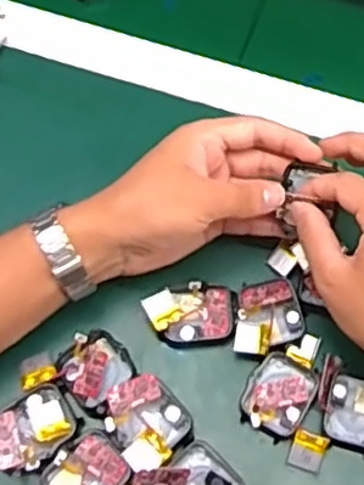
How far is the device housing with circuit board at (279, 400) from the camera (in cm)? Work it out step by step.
Endpoints: (294, 361), (255, 429)
Actual span ~ 4.7 cm
Span in pixels = sqrt((294 - 255)**2 + (429 - 361)**2) = 78 px
Focal length ~ 720 px
Distance from the camera = focal length * actual span / span in pixels = 720 * 4.7 / 78 = 43.4 cm
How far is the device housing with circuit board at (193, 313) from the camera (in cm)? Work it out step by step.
Endpoints: (141, 308), (234, 308)
Actual span ~ 5.8 cm
Span in pixels = 234 - 141 = 93 px
Distance from the camera = focal length * actual span / span in pixels = 720 * 5.8 / 93 = 44.9 cm
